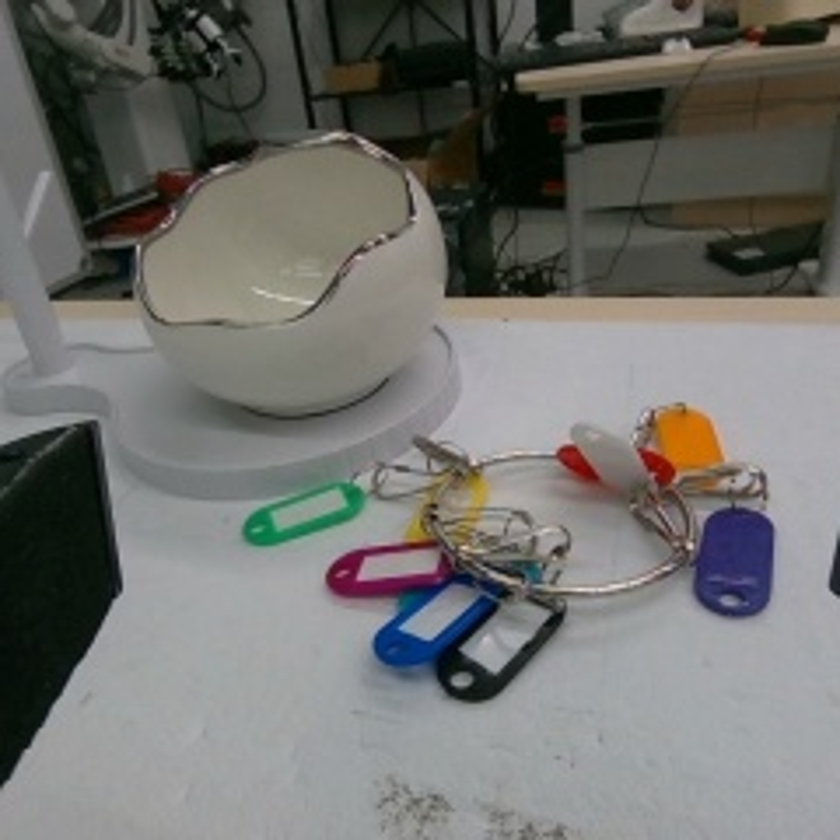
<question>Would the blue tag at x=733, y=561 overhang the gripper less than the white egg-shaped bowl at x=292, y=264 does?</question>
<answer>yes</answer>
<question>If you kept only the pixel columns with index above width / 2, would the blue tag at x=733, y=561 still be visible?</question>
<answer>yes</answer>
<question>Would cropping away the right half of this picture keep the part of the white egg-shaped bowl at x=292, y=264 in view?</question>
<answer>yes</answer>
